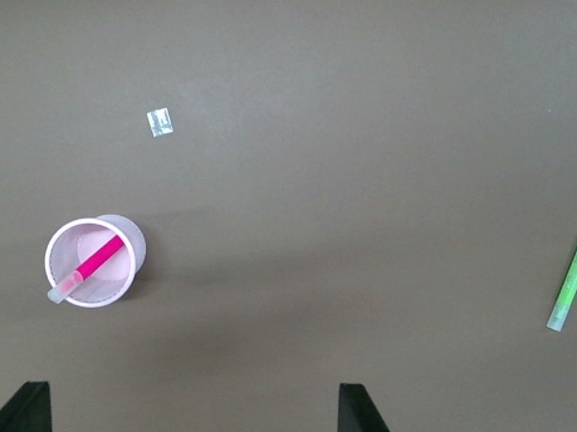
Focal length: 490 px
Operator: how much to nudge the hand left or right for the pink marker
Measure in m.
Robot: 0.128 metres left.
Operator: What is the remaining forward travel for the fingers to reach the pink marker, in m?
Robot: Around 0.360 metres.
